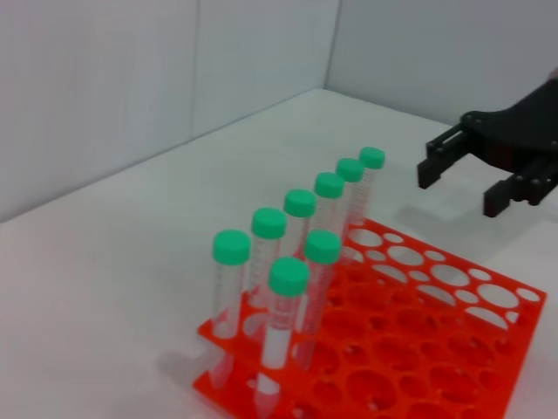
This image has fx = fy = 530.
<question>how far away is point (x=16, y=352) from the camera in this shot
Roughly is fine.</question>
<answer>35cm</answer>
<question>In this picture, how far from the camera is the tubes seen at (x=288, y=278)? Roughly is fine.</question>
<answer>27cm</answer>
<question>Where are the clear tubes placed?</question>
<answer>They are standing in the red rack.</answer>
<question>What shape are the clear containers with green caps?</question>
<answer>They are long, narrow cylinders.</answer>
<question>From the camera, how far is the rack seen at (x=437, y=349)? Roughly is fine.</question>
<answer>36cm</answer>
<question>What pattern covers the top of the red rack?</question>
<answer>It has a pattern of larger and smaller round holes.</answer>
